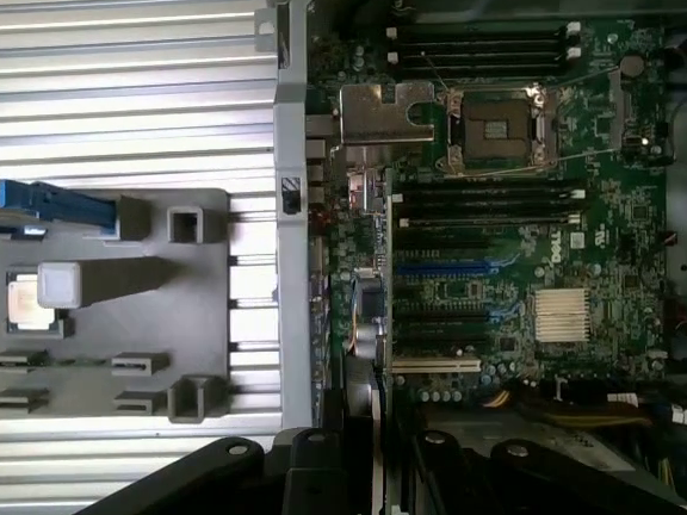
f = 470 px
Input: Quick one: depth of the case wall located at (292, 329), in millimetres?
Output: About 251 mm
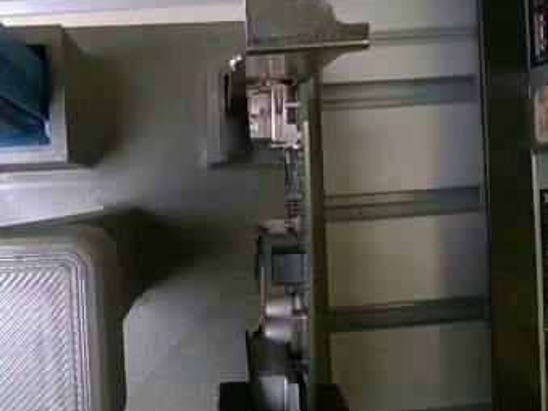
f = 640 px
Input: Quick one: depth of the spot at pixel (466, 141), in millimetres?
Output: About 232 mm
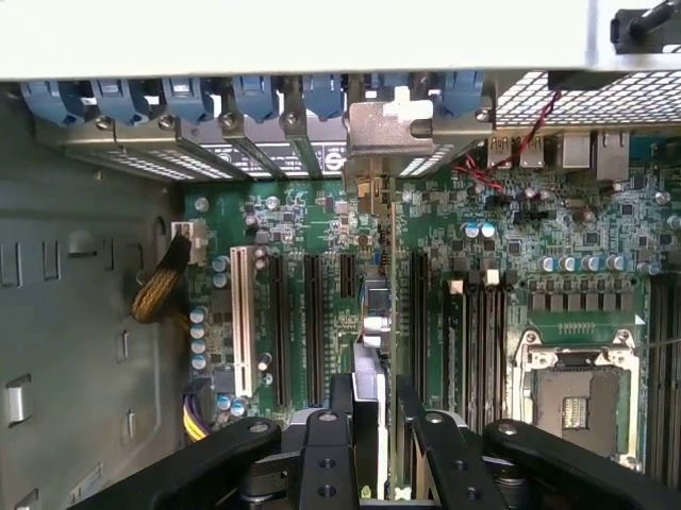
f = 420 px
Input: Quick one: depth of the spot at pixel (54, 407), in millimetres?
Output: About 145 mm
